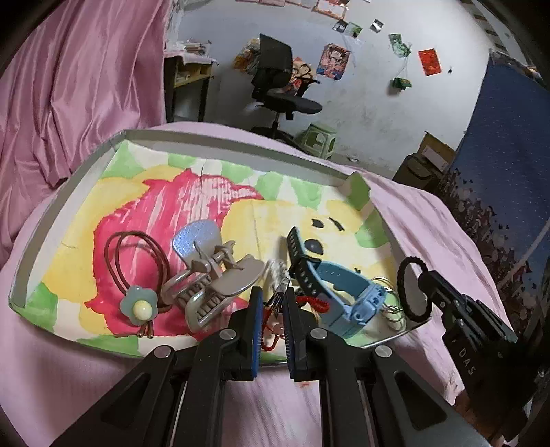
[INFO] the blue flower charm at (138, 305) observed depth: 0.095 m
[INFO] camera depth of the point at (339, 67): 1.392 m
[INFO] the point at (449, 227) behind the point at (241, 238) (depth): 0.227 m
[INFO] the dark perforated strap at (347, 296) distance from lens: 0.177 m
